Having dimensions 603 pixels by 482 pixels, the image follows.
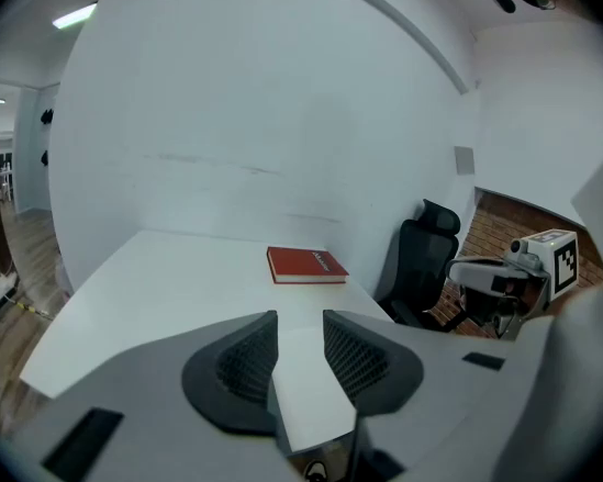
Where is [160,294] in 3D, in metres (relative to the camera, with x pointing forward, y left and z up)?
(0.293, 0.310, -0.123)

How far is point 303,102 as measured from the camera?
0.497 meters

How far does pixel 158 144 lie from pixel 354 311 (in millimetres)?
810

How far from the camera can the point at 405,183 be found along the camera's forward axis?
31.73 inches

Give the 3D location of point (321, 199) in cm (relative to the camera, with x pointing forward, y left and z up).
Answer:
(68.5, -8.4, 17.7)

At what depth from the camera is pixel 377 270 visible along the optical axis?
3.332 feet

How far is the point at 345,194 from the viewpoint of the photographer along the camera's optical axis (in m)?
0.713

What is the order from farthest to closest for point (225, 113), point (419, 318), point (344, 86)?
point (419, 318), point (344, 86), point (225, 113)

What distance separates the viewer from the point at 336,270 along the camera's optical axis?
0.544 m

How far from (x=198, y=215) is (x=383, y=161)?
0.847m

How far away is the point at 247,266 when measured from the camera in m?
0.499

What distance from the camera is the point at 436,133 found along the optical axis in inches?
29.04

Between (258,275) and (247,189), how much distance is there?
12.37 inches

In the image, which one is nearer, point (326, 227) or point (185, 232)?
point (185, 232)

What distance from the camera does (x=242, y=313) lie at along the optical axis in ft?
1.096

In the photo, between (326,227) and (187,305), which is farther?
(326,227)

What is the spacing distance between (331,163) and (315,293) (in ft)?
1.654

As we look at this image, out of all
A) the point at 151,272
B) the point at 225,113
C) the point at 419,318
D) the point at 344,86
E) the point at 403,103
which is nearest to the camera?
the point at 151,272

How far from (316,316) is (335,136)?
64.3cm

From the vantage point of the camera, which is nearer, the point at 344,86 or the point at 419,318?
the point at 344,86

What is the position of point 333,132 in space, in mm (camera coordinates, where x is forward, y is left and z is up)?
(578, -129, 431)

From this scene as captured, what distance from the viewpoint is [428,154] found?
2.559 ft

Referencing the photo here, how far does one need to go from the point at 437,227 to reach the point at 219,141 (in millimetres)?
1224
